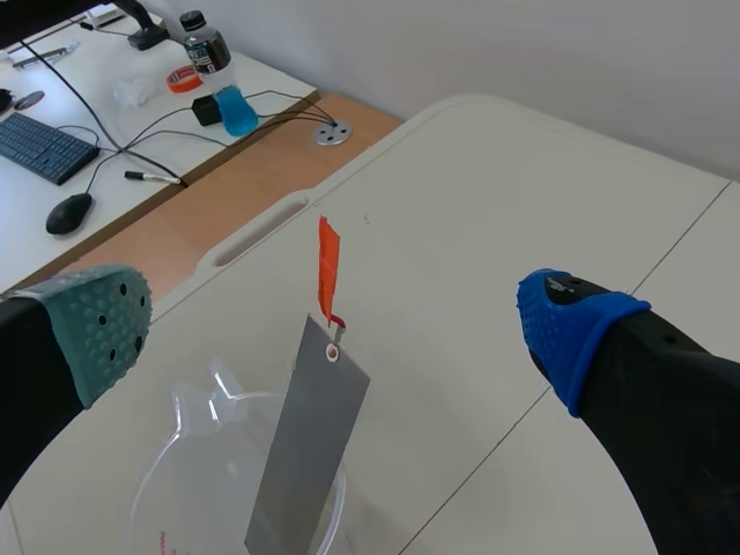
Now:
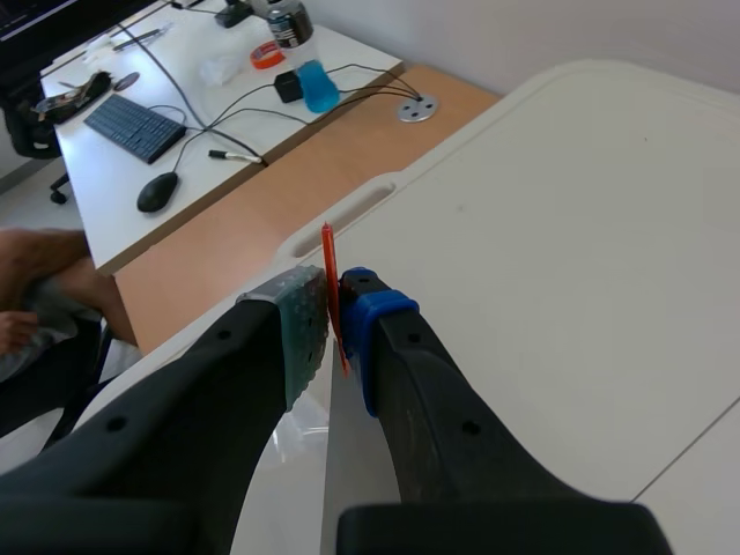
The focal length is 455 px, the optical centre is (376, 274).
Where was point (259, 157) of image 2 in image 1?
[178, 178]
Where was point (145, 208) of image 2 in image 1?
[55, 230]
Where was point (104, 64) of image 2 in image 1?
[3, 81]
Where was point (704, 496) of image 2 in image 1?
[550, 429]
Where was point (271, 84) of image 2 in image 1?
[189, 108]
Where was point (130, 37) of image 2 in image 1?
[32, 54]
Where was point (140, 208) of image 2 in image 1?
[50, 230]
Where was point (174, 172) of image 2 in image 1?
[87, 193]
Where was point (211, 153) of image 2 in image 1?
[127, 174]
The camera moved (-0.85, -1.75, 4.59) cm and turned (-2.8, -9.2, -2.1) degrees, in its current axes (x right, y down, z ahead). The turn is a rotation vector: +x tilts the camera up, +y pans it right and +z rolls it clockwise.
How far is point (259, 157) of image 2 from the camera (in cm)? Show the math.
Match in image 1: (178, 178)
Lens distortion: small
Corrected for the turn = (178, 178) rotated by (2.8, 9.2, 2.1) degrees = (262, 155)
Disparity in x = 262 − 259 = 3 px, too small to triangulate
Depth by eye ≈ 83.6 cm
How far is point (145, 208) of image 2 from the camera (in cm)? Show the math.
Match in image 1: (55, 230)
Lens distortion: small
Corrected for the turn = (55, 230) rotated by (2.8, 9.2, 2.1) degrees = (154, 203)
Disparity in x = 154 − 145 = 9 px, too small to triangulate
Depth by eye ≈ 83.3 cm
